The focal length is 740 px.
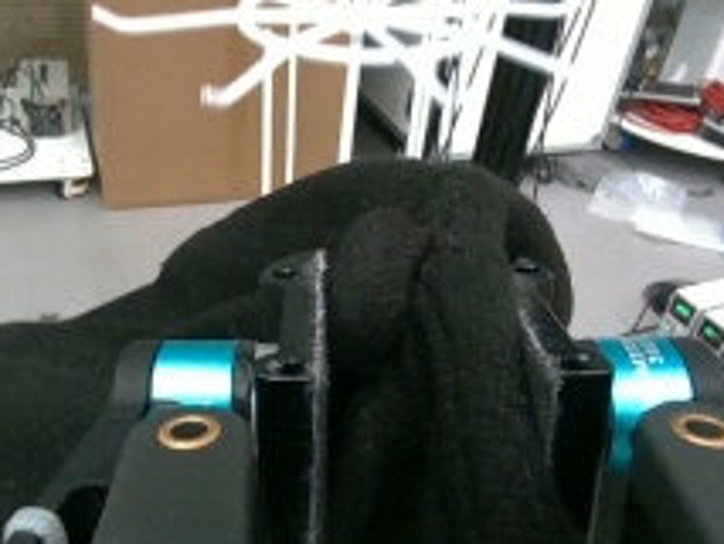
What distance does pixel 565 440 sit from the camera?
8.1 centimetres

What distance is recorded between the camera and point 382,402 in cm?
9.4

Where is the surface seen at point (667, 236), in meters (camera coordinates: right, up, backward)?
(0.956, 0.111, -2.373)

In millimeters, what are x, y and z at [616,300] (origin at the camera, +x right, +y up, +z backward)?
(696, -80, -2065)

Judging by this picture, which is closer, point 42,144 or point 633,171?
point 42,144

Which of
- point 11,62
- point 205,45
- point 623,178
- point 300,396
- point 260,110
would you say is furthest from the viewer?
point 623,178

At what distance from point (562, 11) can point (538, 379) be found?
1384mm

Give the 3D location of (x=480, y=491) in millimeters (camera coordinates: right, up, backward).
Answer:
(12, -23, -78)

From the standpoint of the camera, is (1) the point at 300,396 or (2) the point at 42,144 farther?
(2) the point at 42,144

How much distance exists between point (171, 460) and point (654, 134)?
9.560ft

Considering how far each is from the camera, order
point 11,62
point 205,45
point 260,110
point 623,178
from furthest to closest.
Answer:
point 623,178
point 11,62
point 260,110
point 205,45

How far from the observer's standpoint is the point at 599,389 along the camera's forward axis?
0.08 metres

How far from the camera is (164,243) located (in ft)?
6.47

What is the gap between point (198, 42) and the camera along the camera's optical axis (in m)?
1.90

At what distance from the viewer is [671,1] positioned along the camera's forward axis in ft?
9.58

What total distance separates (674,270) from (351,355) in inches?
91.37

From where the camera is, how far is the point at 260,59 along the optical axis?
6.489 feet

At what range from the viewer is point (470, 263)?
0.11m

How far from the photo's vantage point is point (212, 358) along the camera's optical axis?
81mm

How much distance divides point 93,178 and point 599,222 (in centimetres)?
157.4

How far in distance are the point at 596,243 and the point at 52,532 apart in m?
2.37

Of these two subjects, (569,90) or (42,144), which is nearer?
(42,144)

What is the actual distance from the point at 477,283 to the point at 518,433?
0.02 meters
